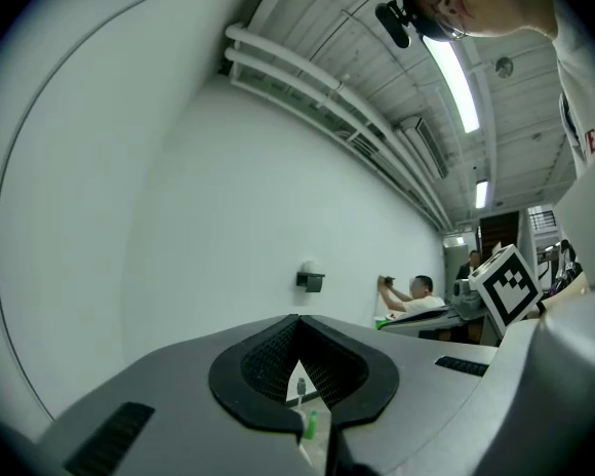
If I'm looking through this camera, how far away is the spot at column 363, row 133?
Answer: Estimated at 1.33 meters.
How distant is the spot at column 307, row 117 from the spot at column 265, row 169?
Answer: My estimate is 0.74 meters.
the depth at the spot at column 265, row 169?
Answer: 1.06 meters from the camera.
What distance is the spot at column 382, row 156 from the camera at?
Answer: The camera is 1.70 meters from the spot at column 382, row 156.
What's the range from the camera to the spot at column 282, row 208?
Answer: 1.09 meters, roughly.
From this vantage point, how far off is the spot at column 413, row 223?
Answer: 2.43 meters, roughly.
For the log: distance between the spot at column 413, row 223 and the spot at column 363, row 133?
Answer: It's about 1.98 meters.
